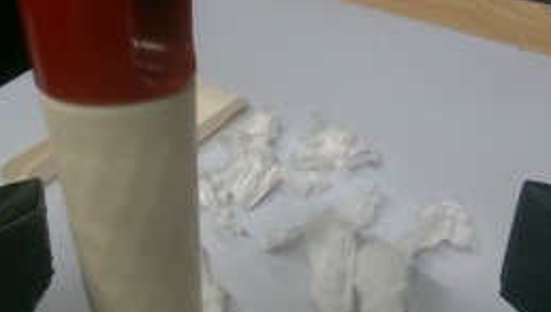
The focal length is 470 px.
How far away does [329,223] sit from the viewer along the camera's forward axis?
0.896 ft

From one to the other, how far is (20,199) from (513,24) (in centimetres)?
45.4

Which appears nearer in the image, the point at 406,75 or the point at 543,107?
the point at 543,107

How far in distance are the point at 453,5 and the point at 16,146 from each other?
17.16 inches

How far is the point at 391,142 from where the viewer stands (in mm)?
329

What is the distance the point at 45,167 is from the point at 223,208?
0.16 meters

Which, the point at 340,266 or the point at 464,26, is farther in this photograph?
the point at 464,26

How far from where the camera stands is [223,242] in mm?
291

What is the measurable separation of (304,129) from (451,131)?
0.331 ft

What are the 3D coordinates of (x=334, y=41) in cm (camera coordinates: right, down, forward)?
(5.1, -10.2, 42.8)

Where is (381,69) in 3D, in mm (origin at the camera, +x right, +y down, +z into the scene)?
(84, -70, 388)

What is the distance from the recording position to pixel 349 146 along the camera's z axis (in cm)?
33.1

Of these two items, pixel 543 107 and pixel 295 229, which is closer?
pixel 295 229

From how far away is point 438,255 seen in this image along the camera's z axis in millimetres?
264

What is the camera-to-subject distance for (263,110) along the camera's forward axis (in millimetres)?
360

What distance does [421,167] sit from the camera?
1.014ft

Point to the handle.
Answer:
(133, 268)

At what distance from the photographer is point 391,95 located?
1.192 feet
